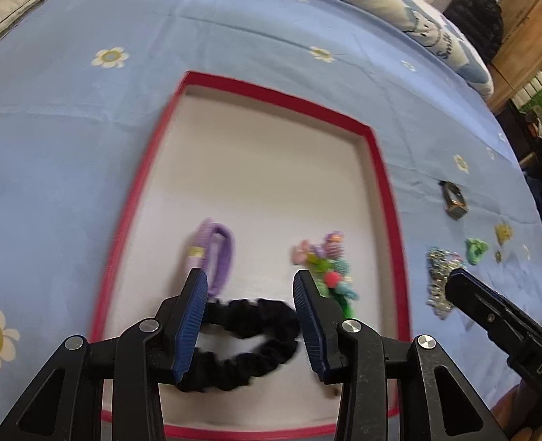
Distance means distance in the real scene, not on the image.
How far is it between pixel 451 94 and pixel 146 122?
861mm

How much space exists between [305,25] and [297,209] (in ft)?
1.392

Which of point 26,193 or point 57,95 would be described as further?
point 57,95

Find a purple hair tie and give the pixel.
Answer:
(222, 256)

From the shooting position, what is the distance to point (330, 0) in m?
0.551

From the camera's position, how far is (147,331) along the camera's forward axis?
0.072m

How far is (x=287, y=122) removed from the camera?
266 millimetres

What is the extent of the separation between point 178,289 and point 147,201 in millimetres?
69

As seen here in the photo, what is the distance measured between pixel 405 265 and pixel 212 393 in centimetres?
17.8

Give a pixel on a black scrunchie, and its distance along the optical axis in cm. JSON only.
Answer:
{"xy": [245, 345], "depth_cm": 15.7}

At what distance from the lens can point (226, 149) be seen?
0.736 feet

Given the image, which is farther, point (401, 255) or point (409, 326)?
point (401, 255)

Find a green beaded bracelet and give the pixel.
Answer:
(332, 269)

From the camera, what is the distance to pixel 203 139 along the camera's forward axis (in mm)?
220

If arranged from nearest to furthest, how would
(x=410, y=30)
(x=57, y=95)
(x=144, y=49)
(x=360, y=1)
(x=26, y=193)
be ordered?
(x=26, y=193)
(x=57, y=95)
(x=144, y=49)
(x=360, y=1)
(x=410, y=30)

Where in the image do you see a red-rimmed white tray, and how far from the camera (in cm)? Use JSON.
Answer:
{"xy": [383, 180], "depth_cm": 24.8}

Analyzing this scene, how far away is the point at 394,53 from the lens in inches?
21.13

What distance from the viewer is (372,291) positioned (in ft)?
0.695

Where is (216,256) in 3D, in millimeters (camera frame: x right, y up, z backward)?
(-36, -24, -173)

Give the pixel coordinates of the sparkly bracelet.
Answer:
(439, 278)

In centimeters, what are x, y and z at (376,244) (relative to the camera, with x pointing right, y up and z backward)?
(10.1, -2.3, -23.5)

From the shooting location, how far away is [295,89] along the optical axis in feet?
0.982
